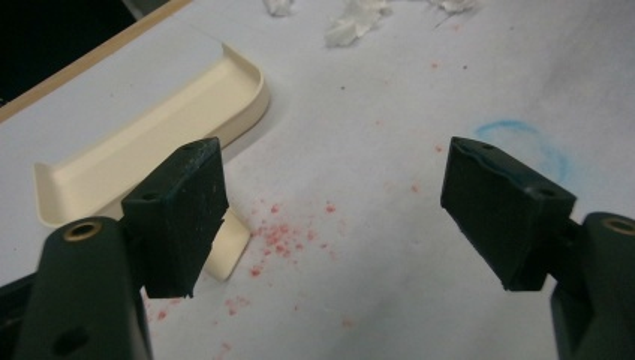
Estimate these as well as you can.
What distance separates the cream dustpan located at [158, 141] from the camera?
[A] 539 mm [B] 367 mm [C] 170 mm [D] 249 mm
D
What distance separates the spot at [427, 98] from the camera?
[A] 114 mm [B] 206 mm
B
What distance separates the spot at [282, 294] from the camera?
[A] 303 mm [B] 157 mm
B
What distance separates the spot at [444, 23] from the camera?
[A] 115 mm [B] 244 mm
B
